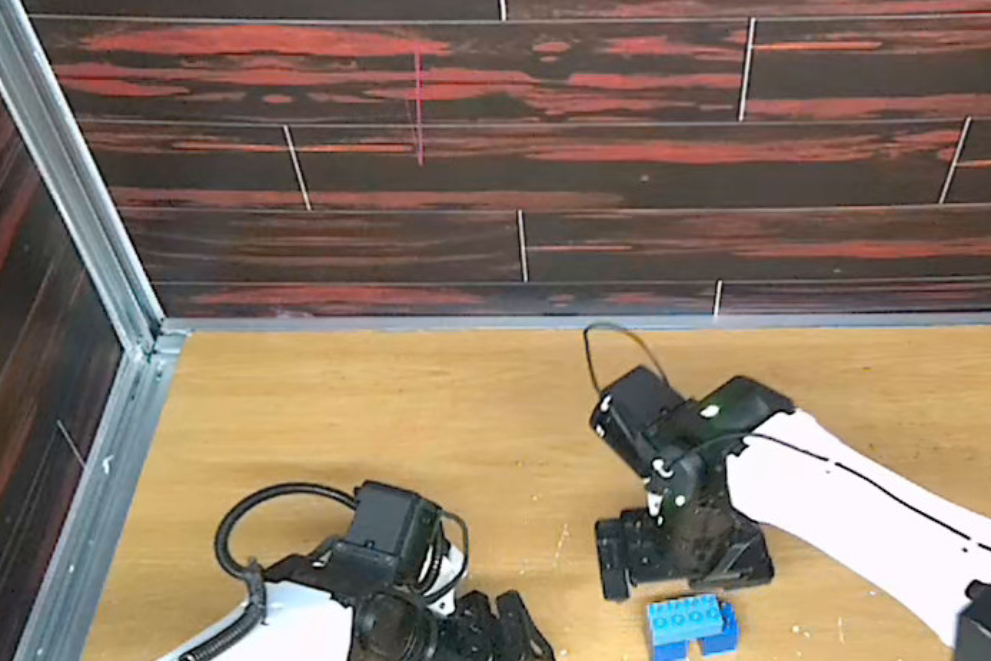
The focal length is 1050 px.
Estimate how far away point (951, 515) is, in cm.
58.5
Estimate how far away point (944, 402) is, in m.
1.152
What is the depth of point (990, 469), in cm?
109.6
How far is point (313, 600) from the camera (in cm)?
64.0
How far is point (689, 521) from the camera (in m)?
0.751
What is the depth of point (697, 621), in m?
0.925
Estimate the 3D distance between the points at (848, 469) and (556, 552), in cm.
46.0
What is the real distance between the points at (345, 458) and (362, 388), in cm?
10.0
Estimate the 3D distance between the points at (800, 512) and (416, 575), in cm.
29.3
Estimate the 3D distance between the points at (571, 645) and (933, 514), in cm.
46.2
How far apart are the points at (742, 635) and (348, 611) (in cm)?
44.1
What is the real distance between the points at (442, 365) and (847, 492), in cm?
66.6
